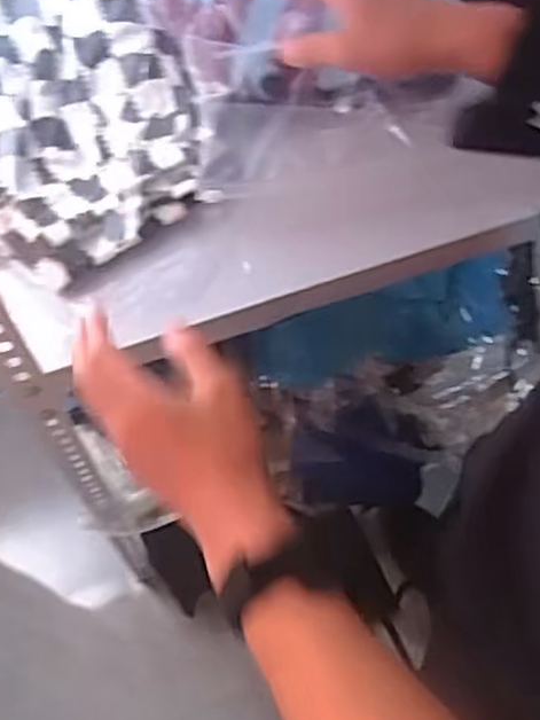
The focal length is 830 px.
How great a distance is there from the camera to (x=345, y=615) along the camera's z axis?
41.9 cm

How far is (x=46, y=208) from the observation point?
0.591 meters

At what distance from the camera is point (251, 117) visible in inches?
24.66

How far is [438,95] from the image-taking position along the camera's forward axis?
0.621 meters

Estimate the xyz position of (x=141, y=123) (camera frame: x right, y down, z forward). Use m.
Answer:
(-0.100, -0.185, 0.634)

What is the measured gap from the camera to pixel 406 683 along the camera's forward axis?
1.303ft

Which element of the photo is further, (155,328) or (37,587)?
(37,587)

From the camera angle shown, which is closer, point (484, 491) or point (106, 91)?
point (484, 491)

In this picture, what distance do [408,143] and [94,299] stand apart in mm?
257

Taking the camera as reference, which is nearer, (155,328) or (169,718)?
(155,328)

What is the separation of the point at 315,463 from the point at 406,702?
0.507 metres

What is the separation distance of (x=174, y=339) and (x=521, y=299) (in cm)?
55.0

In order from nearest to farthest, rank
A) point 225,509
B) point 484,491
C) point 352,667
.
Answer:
point 352,667 < point 225,509 < point 484,491

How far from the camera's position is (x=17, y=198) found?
598 millimetres

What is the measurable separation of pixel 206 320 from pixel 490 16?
0.278 metres

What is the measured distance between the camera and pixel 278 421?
0.825 meters

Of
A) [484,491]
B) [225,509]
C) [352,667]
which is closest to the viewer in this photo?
[352,667]

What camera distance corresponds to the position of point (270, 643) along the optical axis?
413mm

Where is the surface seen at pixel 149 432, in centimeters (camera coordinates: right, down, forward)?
(-6.7, 4.0, 46.5)

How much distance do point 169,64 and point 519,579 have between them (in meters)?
0.471

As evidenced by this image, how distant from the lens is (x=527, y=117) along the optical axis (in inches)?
21.31

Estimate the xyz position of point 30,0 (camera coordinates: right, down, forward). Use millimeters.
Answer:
(-202, -303, 679)

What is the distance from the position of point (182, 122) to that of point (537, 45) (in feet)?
0.876
